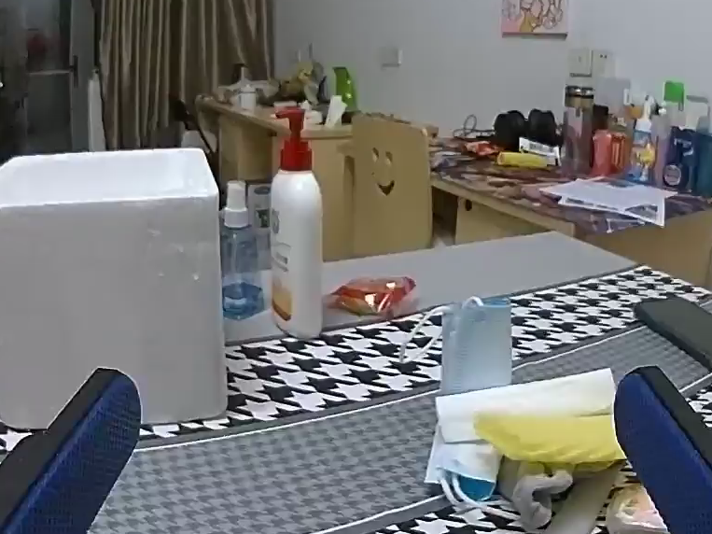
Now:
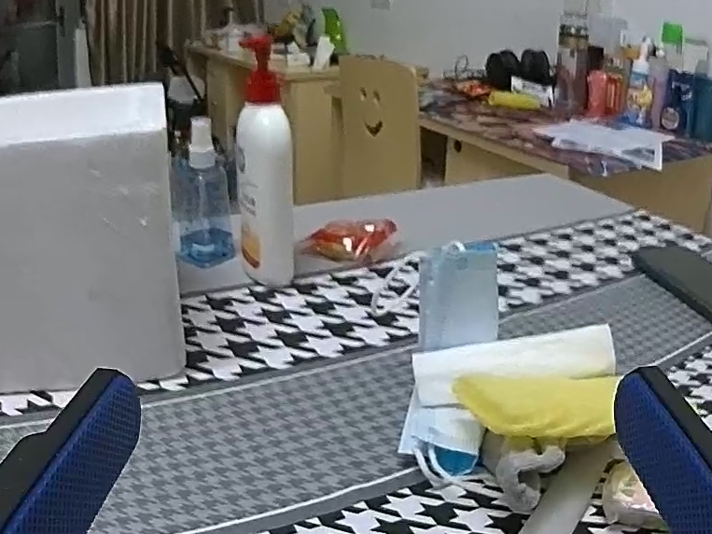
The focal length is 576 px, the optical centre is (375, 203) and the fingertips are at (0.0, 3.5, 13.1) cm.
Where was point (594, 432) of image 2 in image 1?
[598, 458]
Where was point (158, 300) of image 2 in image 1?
[206, 349]
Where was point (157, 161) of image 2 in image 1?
[210, 223]
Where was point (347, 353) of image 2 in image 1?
[374, 398]
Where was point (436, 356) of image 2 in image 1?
[457, 398]
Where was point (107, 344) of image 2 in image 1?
[155, 386]
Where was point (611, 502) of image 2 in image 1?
[614, 522]
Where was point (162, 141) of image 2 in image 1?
[215, 205]
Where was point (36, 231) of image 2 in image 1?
[96, 283]
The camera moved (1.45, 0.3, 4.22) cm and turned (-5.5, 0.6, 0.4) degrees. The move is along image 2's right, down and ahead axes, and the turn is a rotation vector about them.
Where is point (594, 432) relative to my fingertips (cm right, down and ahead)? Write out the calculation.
Same point in image 1: (598, 458)
Lens distortion: too large to triangulate
Estimated depth ≈ 22.5 cm
Right of the camera ≈ 9.6 cm
Down from the camera ≈ 10.0 cm
From the fingertips = (right, down, depth) − fingertips = (9.6, 10.0, 22.5) − (0.0, 3.5, 13.1) = (9.6, 6.5, 9.4) cm
Would the fingertips close on that exact spot? no
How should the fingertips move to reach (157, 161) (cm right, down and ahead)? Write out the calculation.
Same point in image 1: (210, 223)
Lens distortion: too large to triangulate
Estimated depth ≈ 29.1 cm
Right of the camera ≈ -11.7 cm
Down from the camera ≈ -2.2 cm
From the fingertips = (right, down, depth) − fingertips = (-11.7, -2.2, 29.1) − (0.0, 3.5, 13.1) = (-11.7, -5.7, 16.0) cm
Would the fingertips close on that exact spot? no
